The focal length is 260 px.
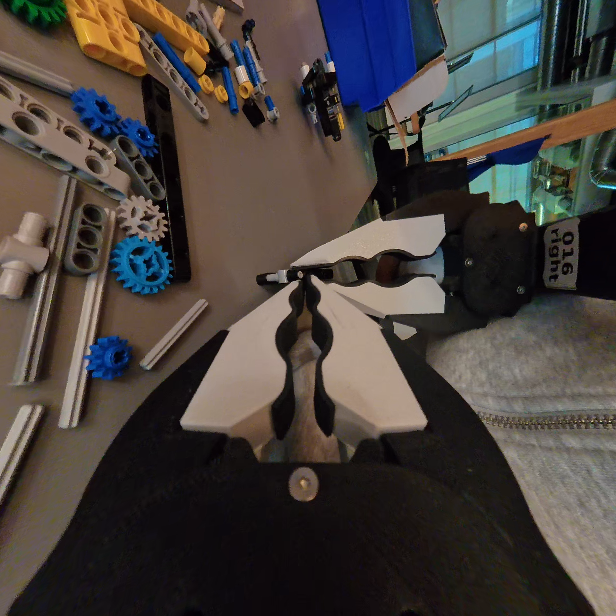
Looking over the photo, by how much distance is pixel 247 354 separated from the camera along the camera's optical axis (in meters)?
0.09

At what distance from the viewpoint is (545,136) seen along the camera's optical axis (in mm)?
2053

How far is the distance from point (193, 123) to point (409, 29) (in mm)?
348

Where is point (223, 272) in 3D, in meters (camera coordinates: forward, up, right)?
(0.141, 0.020, -0.046)

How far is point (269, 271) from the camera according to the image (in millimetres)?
179

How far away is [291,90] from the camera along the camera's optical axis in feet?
0.78

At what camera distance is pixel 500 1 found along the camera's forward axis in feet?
13.18

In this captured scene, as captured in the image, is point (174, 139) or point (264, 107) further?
point (264, 107)

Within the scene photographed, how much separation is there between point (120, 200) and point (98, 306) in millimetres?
41

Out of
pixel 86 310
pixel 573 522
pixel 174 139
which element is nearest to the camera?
pixel 86 310

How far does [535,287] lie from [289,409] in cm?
18.7

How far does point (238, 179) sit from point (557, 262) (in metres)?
0.20

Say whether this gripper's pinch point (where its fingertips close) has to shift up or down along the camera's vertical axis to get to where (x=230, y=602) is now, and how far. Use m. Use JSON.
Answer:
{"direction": "down", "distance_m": 0.057}

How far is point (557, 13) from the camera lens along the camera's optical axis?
11.188 ft

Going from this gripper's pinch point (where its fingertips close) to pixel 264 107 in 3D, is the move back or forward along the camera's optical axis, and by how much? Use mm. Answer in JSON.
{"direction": "forward", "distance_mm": 43}

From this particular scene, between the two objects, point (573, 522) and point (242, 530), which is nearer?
point (242, 530)

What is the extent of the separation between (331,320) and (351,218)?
303mm

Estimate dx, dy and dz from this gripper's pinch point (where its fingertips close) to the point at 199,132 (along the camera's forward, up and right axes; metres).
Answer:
(-0.016, 0.078, -0.057)

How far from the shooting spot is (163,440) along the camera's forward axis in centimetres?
6.1

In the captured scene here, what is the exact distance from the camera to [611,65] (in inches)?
118.18

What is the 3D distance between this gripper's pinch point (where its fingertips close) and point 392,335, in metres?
0.07

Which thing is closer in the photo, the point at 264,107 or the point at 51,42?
the point at 51,42

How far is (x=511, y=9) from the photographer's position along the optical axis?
401.6cm

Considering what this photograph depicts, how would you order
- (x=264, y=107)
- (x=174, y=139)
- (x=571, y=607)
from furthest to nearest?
(x=264, y=107)
(x=174, y=139)
(x=571, y=607)

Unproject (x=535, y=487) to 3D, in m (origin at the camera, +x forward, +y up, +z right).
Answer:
(0.145, -0.101, 0.127)

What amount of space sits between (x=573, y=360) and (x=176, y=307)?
0.733 ft

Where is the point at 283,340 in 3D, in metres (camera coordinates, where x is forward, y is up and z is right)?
(0.097, -0.012, -0.009)
